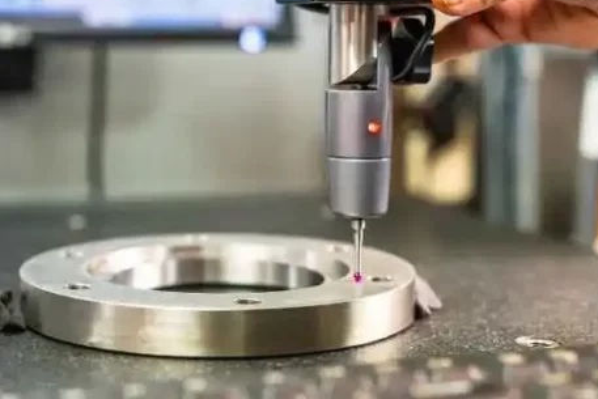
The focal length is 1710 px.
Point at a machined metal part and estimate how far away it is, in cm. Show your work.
Location: (215, 296)
Endpoints: (22, 291), (414, 296)
Size in the image = sqrt((414 - 22)**2 + (296 - 291)**2) = 392 px
Actual size ~ 23.3 cm
Distance = focal length * actual size / size in the image = 1710 * 23.3 / 392 = 101.6 cm
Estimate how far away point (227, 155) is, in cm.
180.5
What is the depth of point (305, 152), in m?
1.837
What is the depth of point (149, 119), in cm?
177.1
